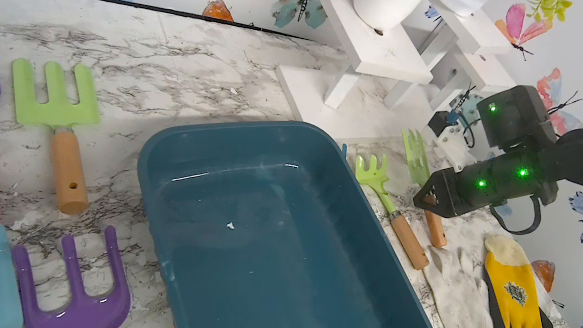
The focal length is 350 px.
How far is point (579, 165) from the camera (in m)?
0.362
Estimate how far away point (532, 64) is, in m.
0.737
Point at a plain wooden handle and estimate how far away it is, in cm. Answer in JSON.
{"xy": [410, 243], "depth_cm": 53.6}
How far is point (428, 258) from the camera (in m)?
0.560
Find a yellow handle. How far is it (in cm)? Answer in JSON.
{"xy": [68, 169], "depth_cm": 32.7}
